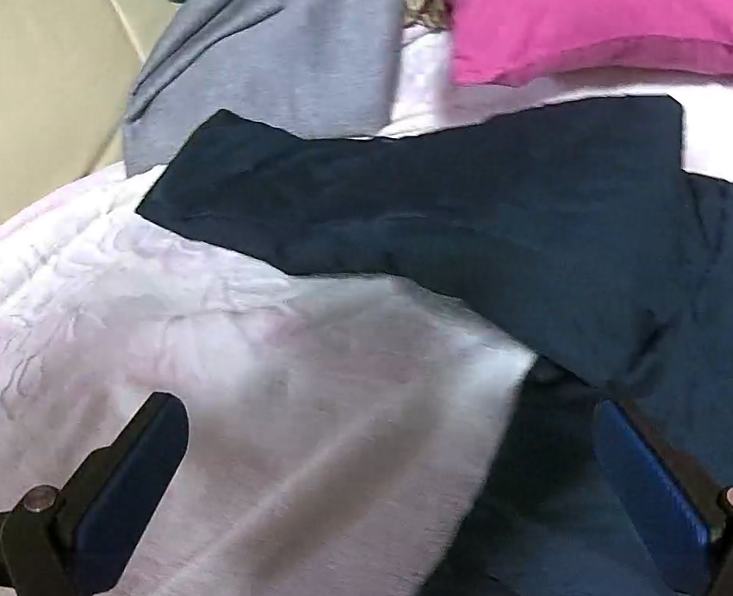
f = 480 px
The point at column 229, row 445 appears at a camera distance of 8.2 inches.
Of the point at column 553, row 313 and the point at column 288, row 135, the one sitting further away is the point at column 288, row 135.
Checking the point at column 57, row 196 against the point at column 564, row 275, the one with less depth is the point at column 564, row 275.
